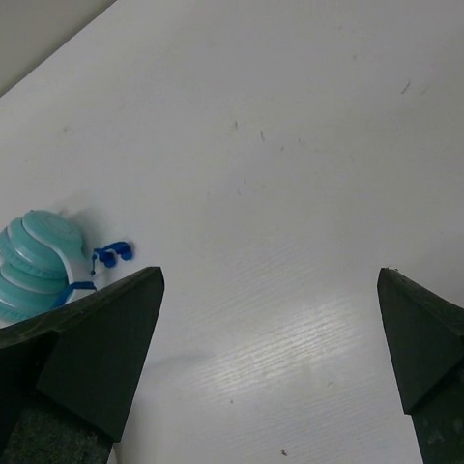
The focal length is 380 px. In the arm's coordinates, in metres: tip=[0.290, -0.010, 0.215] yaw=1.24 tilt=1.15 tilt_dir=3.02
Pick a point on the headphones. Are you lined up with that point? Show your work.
Headphones: at (37, 275)
Spot straight below the gripper: (372, 301)
Gap right in the picture ≈ -0.351 m
Gap up in the picture ≈ 0.028 m
Picture right, in the arm's axes = (cos(yaw), sin(yaw)) = (cos(1.24), sin(1.24)) = (0.325, 0.946)
Picture up, in the arm's axes = (-sin(yaw), cos(yaw)) = (-0.946, 0.325)
Move = gap right × picture right + gap up × picture up = -0.351 × (0.325, 0.946) + 0.028 × (-0.946, 0.325) = (-0.141, -0.323) m
Target = tip + move = (0.290, -0.010) + (-0.141, -0.323) = (0.149, -0.333) m
Length of the move = √((-0.141)² + (-0.323)²) = 0.352 m
Lined up (within 0.02 m)? 0.352 ≥ 0.02, so no
